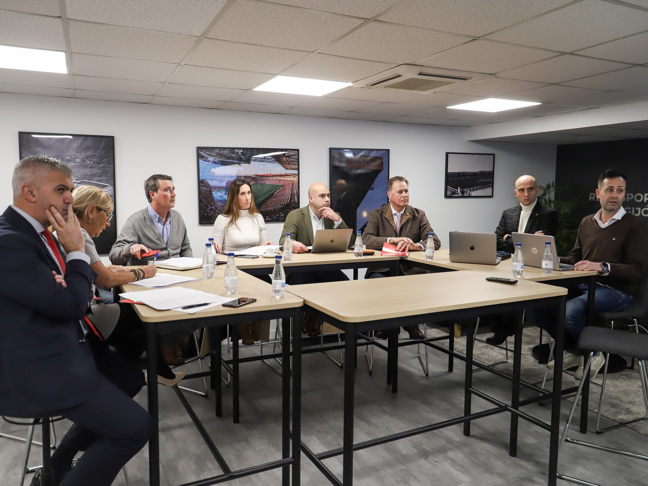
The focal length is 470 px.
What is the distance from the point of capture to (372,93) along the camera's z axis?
169 inches

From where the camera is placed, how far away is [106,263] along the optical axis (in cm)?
478

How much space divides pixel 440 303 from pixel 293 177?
384 centimetres

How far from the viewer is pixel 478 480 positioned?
2.24 meters

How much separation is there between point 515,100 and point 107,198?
152 inches

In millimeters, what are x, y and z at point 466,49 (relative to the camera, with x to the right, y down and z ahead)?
(890, -1211, 2927)

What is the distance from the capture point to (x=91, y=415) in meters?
1.56

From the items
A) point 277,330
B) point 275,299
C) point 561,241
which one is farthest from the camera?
point 561,241

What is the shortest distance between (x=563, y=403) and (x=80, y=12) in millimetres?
3670

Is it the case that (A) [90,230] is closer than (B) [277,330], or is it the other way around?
(A) [90,230]

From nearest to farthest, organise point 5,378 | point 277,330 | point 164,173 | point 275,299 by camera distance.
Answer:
point 5,378 → point 275,299 → point 277,330 → point 164,173

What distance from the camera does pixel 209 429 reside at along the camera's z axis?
108 inches

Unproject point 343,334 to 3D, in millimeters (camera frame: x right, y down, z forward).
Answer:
(183, 870, 4454)

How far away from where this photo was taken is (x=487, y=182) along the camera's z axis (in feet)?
22.7

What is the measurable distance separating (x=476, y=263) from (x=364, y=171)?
2891 millimetres

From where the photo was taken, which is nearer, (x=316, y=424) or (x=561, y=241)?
(x=316, y=424)

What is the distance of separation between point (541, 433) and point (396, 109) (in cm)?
354

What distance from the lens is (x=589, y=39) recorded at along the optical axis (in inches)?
107

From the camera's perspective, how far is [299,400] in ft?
6.55

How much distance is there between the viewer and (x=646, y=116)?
179 inches

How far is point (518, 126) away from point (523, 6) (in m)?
3.94

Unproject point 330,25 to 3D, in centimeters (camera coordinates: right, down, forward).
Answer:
(3, -117, 251)

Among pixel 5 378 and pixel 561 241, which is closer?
pixel 5 378
